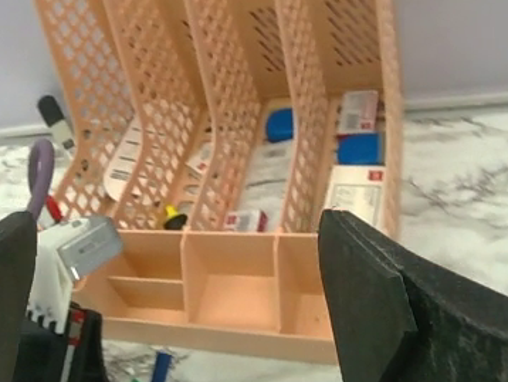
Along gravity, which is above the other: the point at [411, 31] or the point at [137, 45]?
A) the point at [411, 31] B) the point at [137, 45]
B) the point at [137, 45]
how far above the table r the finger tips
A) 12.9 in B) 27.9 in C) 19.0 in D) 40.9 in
A) 12.9 in
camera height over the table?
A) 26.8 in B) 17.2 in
B) 17.2 in
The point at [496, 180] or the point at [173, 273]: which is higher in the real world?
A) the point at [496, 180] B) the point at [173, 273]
B) the point at [173, 273]
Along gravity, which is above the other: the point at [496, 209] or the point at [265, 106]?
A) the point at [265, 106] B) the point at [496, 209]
A) the point at [265, 106]
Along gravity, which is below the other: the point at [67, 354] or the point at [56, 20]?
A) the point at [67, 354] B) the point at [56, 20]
A) the point at [67, 354]
